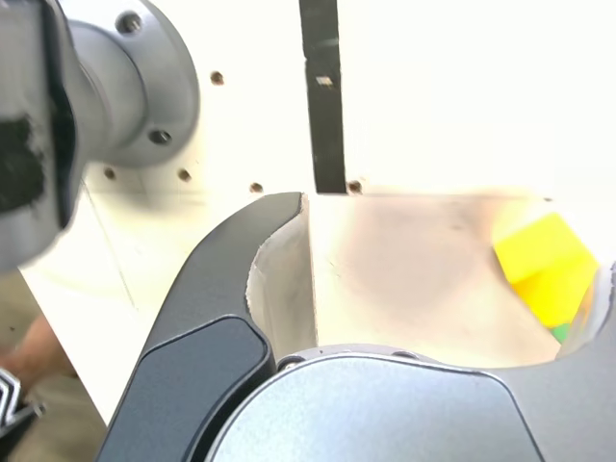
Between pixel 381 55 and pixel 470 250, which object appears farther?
pixel 470 250

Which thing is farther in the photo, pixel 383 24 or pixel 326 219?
pixel 326 219

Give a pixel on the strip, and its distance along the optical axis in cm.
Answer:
(322,95), 21.1 cm

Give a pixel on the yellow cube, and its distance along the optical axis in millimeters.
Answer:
[541, 267], 201 millimeters

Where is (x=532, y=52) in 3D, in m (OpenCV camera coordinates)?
(0.111, -0.087, 0.182)

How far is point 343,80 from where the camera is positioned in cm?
20.5

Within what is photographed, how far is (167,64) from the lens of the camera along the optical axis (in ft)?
0.68

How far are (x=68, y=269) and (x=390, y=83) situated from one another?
305 millimetres

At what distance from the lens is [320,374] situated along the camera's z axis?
5.9 centimetres

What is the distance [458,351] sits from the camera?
0.941 ft

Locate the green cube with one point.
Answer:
(560, 332)

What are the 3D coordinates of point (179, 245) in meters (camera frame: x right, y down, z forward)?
(-0.096, 0.011, 0.288)

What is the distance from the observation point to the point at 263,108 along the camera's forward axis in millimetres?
222

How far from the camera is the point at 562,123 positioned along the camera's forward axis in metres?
0.19

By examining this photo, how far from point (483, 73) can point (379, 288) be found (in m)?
0.15

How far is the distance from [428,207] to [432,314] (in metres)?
0.09

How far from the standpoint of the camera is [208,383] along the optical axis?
0.209 ft

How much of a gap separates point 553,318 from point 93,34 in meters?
0.29

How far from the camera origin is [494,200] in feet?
0.73

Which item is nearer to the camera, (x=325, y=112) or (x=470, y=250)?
(x=325, y=112)
